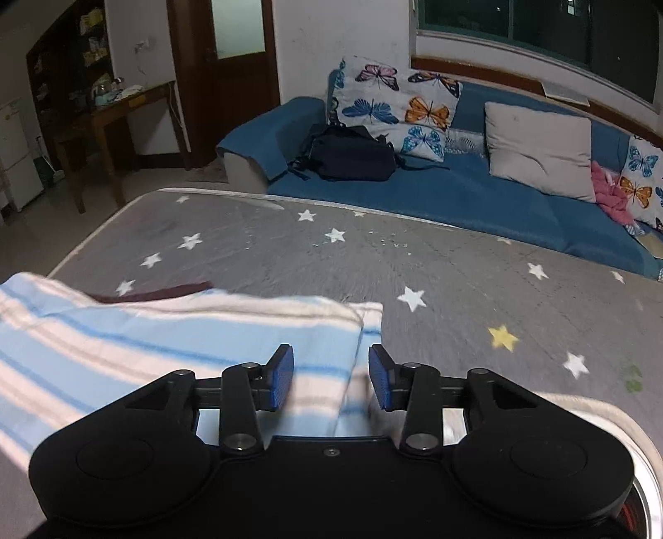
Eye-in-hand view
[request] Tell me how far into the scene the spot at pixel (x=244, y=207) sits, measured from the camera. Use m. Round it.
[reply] 0.38m.
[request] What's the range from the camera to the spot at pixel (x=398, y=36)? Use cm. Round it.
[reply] 126cm.
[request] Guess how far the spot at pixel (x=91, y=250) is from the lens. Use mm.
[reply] 337mm.
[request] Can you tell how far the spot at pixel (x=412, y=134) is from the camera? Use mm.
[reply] 1281mm.
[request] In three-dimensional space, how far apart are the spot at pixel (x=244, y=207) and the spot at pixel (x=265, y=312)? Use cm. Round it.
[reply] 21cm.
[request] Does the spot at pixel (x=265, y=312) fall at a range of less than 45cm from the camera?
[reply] Yes.
